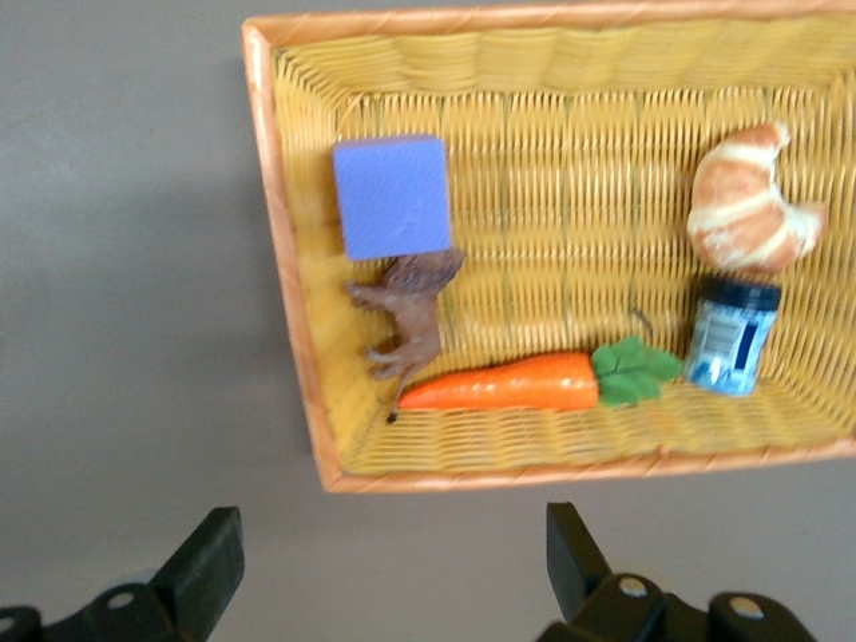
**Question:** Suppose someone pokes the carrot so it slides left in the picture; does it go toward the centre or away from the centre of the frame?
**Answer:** toward the centre

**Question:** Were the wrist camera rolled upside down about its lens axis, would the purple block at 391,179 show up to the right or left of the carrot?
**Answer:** right

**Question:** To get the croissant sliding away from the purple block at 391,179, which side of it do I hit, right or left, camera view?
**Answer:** left

